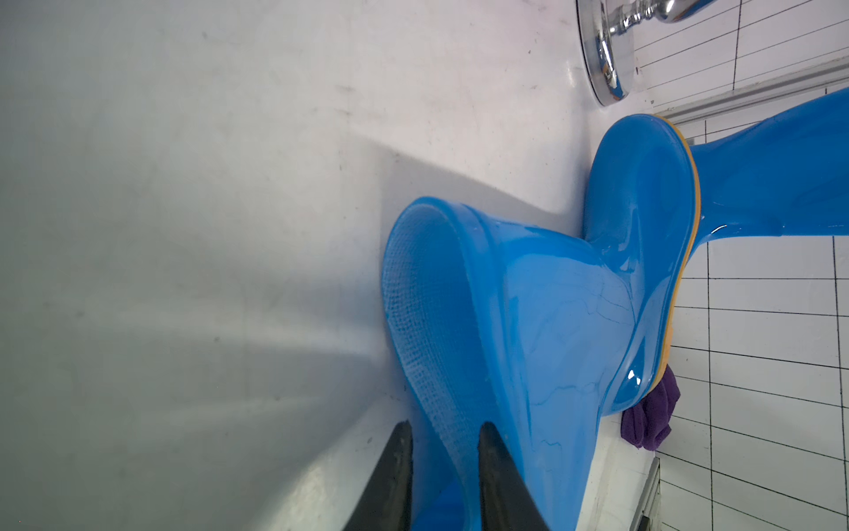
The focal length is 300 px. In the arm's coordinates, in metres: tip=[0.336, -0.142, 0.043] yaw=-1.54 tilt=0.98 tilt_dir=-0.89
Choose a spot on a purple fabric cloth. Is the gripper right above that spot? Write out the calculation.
Purple fabric cloth: at (647, 428)
Spot straight below the gripper: (384, 412)
Error right in the picture ~ 0.412 m
Error up in the picture ~ -0.133 m
Picture right, in the arm's axes = (cos(yaw), sin(yaw)) = (cos(-1.54), sin(-1.54)) = (0.031, -1.000)
Picture up, in the arm's axes = (-sin(yaw), cos(yaw)) = (1.000, 0.031)
Move = error right * picture right + error up * picture up = 0.412 * (0.031, -1.000) + (-0.133) * (1.000, 0.031) = (-0.120, -0.416) m
Target = tip + move = (0.336, -0.142) + (-0.120, -0.416) = (0.216, -0.558) m
Distance to move = sqrt((-0.120)**2 + (-0.416)**2) = 0.433 m
Lined up (within 0.02 m)? 0.433 >= 0.02, so no
